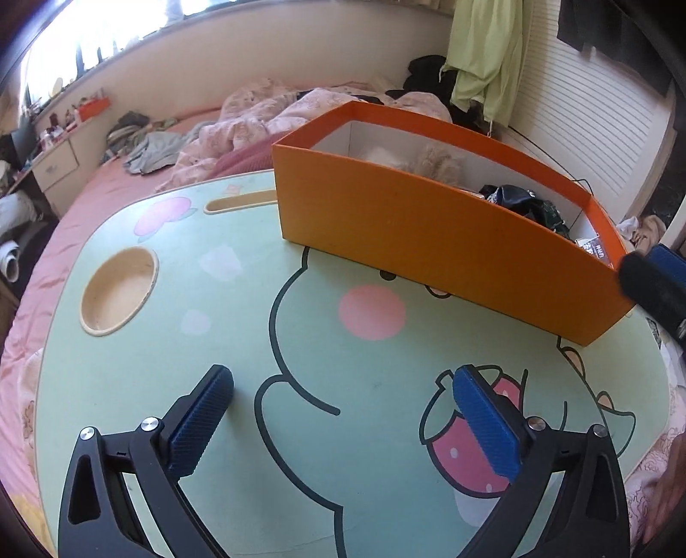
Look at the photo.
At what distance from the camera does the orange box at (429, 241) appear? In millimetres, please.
133 millimetres
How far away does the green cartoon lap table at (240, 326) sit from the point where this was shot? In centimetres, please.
13.2 centimetres
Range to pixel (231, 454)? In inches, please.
3.6 inches
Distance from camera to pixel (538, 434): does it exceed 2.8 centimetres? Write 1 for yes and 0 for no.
1
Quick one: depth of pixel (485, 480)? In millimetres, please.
88 millimetres
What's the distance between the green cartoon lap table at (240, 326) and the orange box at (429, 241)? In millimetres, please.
107 millimetres
